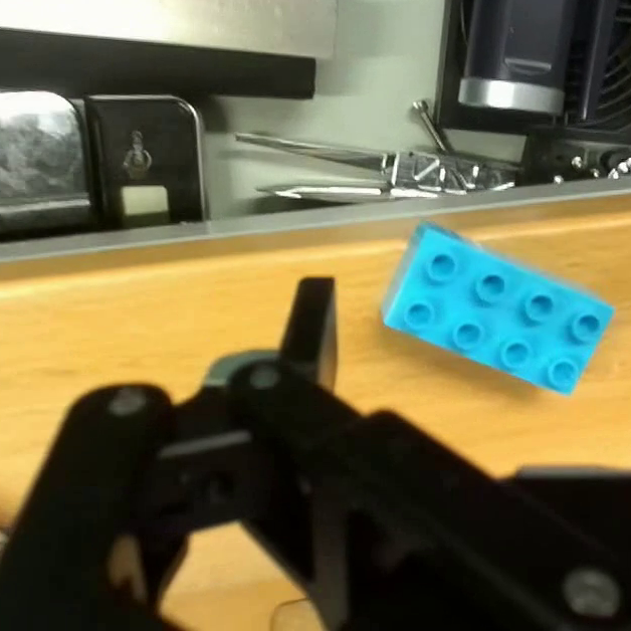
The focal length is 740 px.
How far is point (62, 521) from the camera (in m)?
0.085
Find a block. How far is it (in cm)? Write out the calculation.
Location: (497, 310)
Opposite edges: (475, 362), (517, 263)
Apparent size = √((517 − 475)² + (362 − 263)²) = 108 px
True size ≈ 3.3 cm
Depth = focal length × true size / apparent size = 740 × 3.3 / 108 = 22.6 cm
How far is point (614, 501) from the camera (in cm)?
9.1
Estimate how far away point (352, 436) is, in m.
0.094
